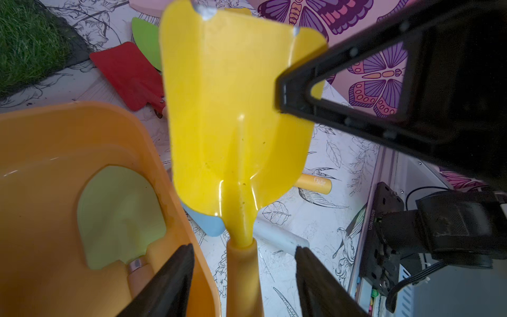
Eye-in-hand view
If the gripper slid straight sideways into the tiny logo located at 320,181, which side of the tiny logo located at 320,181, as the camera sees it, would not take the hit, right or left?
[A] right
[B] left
A
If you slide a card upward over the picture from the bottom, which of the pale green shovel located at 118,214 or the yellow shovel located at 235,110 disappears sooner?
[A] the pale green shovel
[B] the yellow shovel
A
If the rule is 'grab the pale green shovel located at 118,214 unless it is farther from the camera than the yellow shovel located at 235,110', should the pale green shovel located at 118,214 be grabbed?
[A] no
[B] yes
A
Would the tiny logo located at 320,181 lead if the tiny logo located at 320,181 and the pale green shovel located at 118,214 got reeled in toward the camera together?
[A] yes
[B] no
B
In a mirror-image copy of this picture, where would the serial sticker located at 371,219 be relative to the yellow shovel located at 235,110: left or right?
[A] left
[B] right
A
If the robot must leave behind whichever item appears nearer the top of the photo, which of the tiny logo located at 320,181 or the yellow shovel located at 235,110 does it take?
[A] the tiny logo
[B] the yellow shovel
A
